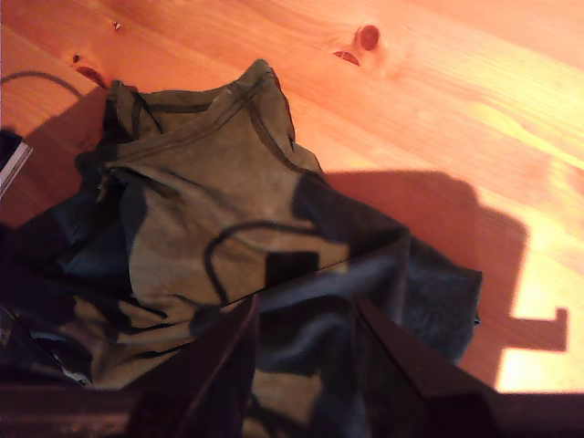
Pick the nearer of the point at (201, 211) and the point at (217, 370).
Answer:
the point at (217, 370)
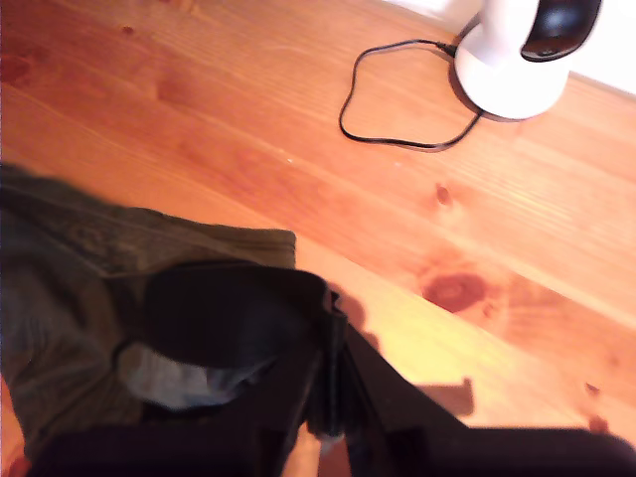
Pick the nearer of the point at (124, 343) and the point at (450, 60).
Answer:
the point at (124, 343)
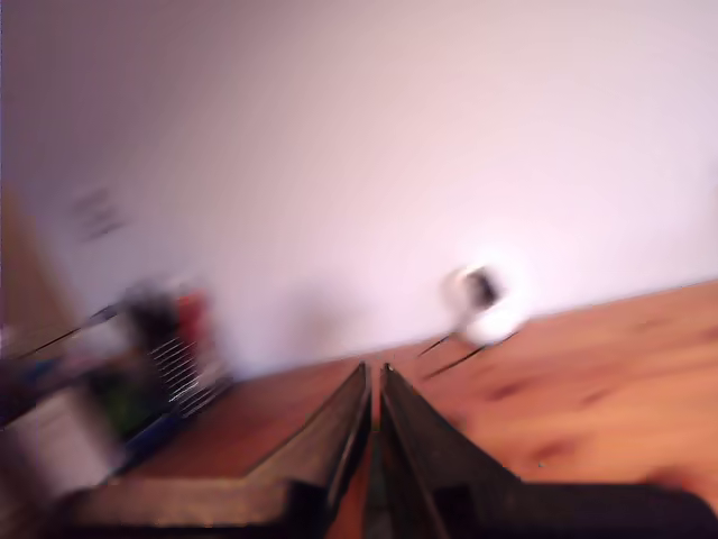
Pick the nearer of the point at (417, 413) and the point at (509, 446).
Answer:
the point at (417, 413)
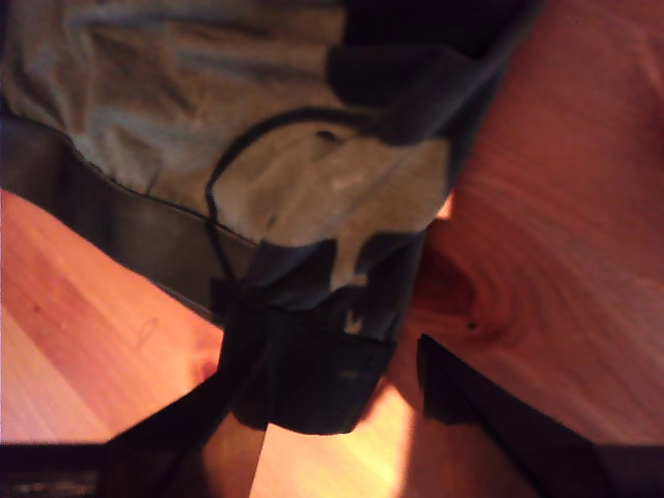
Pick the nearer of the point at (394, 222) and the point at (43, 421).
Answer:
the point at (394, 222)
